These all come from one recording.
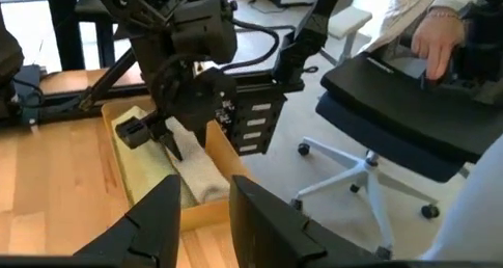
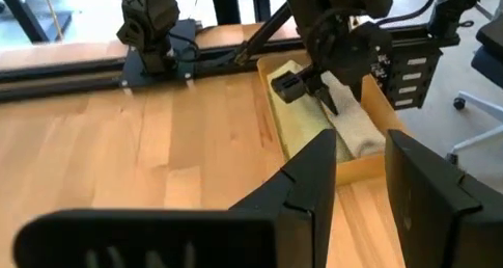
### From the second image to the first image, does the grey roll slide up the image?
no

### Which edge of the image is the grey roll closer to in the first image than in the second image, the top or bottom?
bottom

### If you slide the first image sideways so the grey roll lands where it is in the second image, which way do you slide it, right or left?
right

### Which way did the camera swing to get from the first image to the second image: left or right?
left

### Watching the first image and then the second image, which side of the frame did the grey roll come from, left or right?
left

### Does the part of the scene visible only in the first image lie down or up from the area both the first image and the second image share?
up

